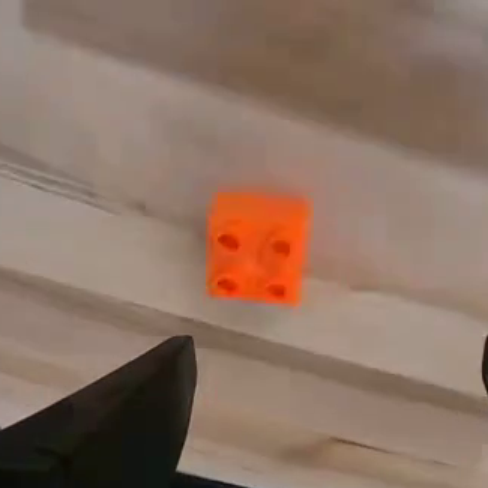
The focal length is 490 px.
Question: After going 10 cm forward, am I still short of the small orange cube near x=257, y=245?
1: Yes
2: No
Answer: 2: No

Question: For alignment with the small orange cube near x=257, y=245, is a left correction of the hand required?
1: Yes
2: No
Answer: 1: Yes

